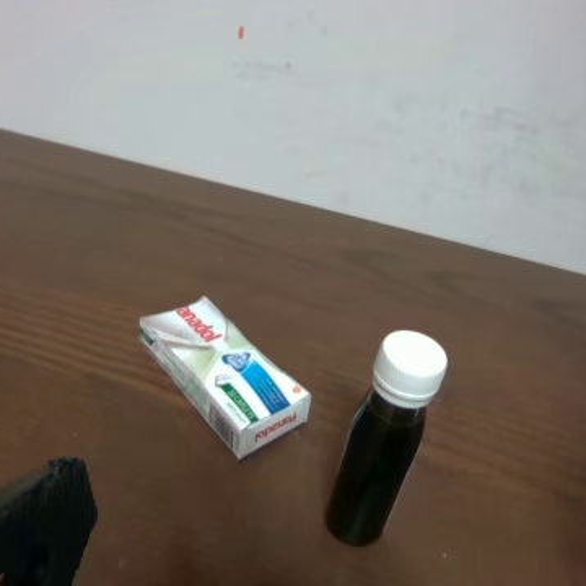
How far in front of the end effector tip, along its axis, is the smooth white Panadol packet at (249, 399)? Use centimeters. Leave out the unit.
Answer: 16.8
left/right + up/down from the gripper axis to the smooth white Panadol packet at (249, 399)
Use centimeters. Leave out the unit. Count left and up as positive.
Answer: [+4.5, -11.0]
